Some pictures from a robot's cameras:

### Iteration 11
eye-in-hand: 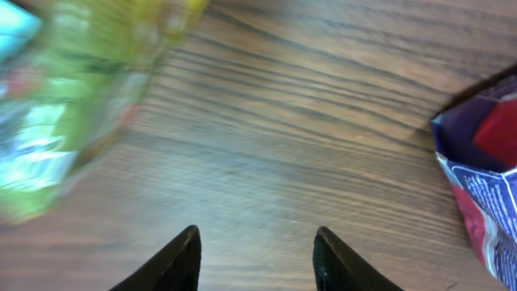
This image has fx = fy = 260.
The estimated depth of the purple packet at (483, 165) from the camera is 11.0 cm.

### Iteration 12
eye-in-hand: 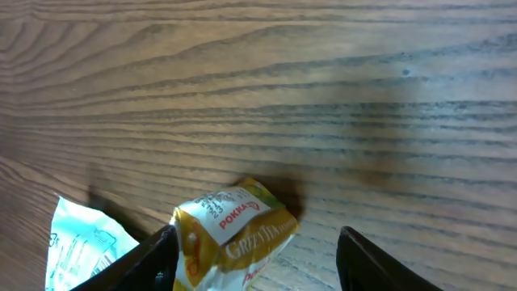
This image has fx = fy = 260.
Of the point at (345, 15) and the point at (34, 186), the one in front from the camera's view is the point at (345, 15).
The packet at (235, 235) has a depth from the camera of 9.7 cm.
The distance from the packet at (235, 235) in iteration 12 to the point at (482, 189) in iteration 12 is 9.9 cm.
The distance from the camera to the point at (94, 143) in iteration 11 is 11.2 cm.
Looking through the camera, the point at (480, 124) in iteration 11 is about 12.1 cm away.
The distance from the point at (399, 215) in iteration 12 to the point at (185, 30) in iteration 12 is 15.0 cm.
